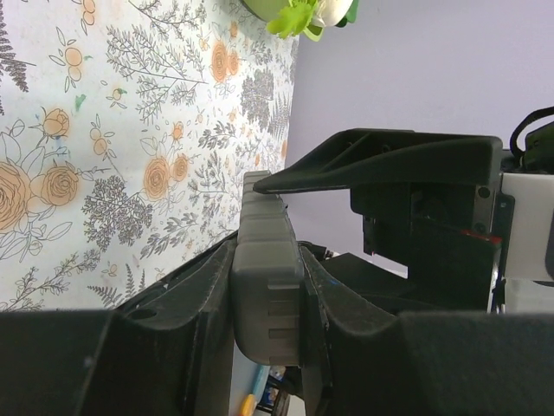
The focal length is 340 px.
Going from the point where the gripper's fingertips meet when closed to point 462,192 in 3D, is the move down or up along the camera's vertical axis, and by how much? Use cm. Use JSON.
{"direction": "up", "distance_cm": 2.8}

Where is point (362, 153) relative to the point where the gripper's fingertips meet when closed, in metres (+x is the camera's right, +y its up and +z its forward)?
(0.057, 0.053, 0.057)

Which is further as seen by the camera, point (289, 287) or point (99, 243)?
point (99, 243)

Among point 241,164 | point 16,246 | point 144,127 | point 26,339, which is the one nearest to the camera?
point 26,339

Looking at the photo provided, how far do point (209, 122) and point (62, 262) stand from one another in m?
0.233

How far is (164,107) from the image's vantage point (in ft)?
1.026

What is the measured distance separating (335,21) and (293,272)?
0.442 meters

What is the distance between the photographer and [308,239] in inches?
33.88

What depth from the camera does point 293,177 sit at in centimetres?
19.2

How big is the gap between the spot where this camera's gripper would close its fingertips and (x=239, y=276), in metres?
0.046

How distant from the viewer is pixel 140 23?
264 millimetres

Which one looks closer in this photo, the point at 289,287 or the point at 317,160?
the point at 289,287

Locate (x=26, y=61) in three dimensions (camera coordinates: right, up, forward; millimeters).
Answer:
(-135, 82, 186)

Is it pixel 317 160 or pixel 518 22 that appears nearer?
pixel 317 160

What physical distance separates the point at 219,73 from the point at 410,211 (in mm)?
298

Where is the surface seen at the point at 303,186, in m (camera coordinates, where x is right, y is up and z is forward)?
(0.018, 0.013, 0.188)

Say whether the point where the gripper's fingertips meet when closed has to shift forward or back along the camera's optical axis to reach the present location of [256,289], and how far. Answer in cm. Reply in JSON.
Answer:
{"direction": "back", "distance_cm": 4.5}

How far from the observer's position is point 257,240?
0.124 meters

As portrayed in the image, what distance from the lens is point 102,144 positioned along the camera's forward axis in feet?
0.816

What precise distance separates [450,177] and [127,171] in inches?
9.31

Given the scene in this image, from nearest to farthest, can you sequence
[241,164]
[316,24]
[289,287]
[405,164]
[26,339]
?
[26,339]
[289,287]
[405,164]
[316,24]
[241,164]

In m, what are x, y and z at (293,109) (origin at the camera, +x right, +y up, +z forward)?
(0.055, 0.236, 0.789)

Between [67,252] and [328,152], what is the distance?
192mm

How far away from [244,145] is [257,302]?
1.443 ft

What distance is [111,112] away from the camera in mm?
251

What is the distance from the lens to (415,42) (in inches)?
27.31

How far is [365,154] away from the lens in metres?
0.207
